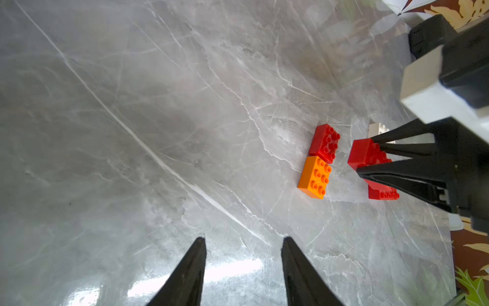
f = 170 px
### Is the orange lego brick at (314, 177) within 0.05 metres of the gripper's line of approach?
no

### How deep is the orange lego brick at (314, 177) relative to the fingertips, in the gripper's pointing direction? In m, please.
0.133

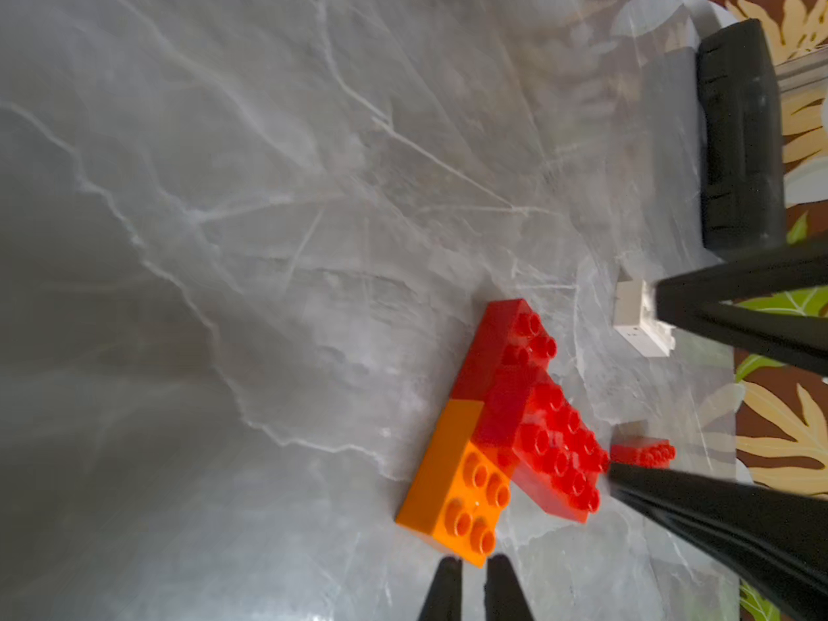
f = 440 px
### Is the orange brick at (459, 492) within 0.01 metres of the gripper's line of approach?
no

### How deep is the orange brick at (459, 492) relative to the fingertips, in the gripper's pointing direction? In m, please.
0.054

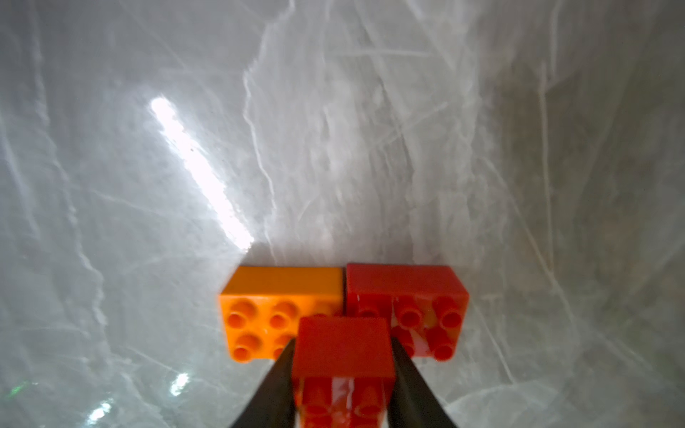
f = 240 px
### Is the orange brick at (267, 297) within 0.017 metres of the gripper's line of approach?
no

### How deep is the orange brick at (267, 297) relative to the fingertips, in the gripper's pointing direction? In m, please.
0.007

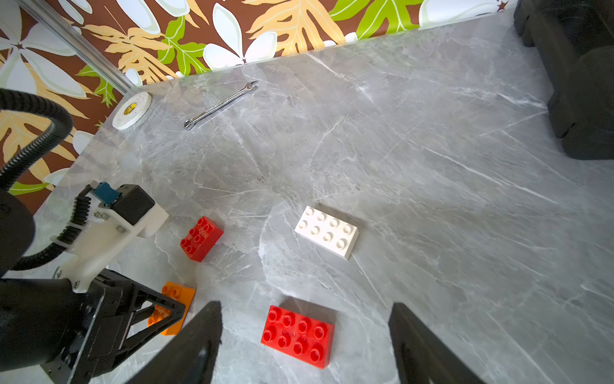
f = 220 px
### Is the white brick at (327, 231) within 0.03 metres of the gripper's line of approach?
no

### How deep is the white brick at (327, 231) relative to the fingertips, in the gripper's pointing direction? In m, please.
0.128

